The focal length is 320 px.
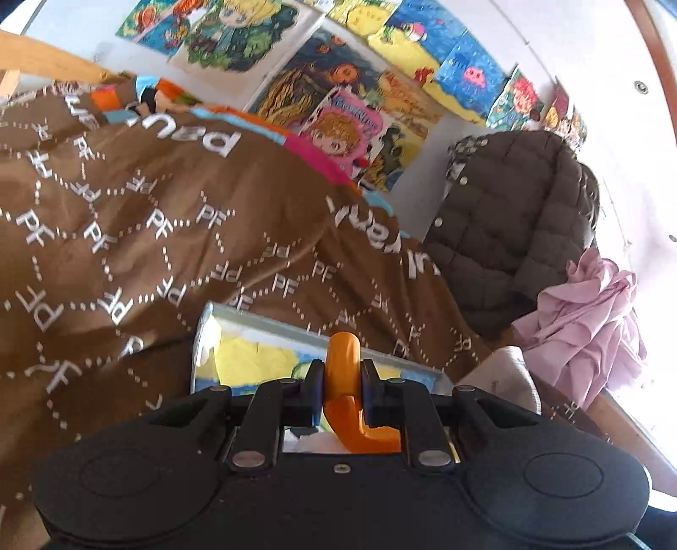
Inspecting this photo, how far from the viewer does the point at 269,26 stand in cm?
67.2

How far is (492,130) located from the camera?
100.2 centimetres

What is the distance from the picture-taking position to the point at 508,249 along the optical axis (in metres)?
0.705

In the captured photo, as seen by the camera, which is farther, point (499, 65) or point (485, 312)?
point (499, 65)

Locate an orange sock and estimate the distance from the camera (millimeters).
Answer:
(345, 381), 125 millimeters

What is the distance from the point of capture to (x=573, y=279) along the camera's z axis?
1.808 ft

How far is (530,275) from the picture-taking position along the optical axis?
2.060 feet

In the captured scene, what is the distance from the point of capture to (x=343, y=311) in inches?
17.08

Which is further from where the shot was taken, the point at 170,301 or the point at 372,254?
the point at 372,254

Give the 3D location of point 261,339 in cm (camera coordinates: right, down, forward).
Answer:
(-8.6, 5.0, 32.7)

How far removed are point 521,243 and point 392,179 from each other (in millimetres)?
491

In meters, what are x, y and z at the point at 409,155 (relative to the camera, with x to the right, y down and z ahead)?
(0.224, -0.461, 0.981)

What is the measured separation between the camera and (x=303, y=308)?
39.6 centimetres

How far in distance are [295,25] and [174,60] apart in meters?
0.377

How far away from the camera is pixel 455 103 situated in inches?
36.17

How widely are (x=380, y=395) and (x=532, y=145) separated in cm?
89.6

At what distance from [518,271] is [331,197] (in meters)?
0.459

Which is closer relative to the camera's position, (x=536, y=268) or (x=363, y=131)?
(x=536, y=268)
